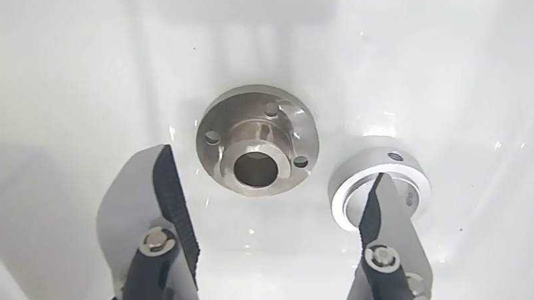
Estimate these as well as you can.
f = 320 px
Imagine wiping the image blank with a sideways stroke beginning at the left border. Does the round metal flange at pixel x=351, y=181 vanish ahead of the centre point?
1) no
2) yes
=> 1) no
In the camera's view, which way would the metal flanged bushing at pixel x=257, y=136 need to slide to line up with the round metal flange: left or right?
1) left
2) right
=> 2) right
